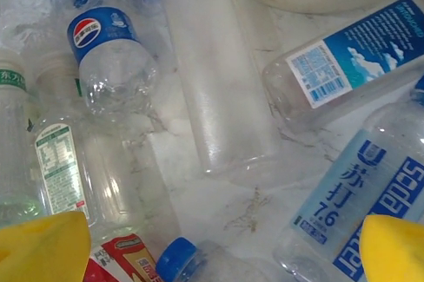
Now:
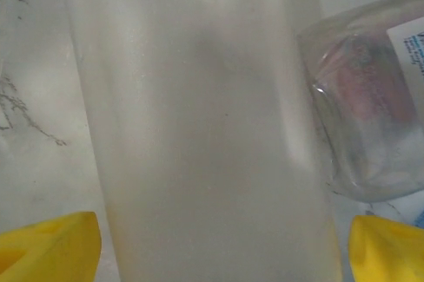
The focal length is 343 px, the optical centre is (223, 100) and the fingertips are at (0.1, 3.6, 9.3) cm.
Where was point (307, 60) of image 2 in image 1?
[263, 77]
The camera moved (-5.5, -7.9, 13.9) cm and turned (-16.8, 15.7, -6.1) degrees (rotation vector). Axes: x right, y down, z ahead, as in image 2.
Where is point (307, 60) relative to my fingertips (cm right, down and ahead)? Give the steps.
Same point in image 1: (263, 77)
Lens distortion: small
With the camera's turn undone = (263, 77) rotated by (16.8, -15.7, 6.1) degrees = (175, -30)
Parallax in x = 175 − 307 = -132 px
Pixels from centre = 175 − 223 = -48 px
Depth = (focal length × move right − pixels from centre × move ahead) / parallax = (343 × (-5.5) − (-48) × 13.9) / (-132) = (-1886.5 − (-667.2)) / (-132) = -1219.3 / (-132) = 9.2 cm
Right of the camera = (x − centre x) × depth / focal length = (307 − 223) × 9.2 / 343 = 2.3 cm
Down from the camera = (y − centre y) × depth / focal length = (60 − 100) × 9.2 / 343 = -1.1 cm
Offset = (right, down, depth) − fingertips = (2.3, -1.1, 9.2) − (0.1, 3.6, 9.3) = (2.2, -4.7, -0.1) cm
Between the fingers? no
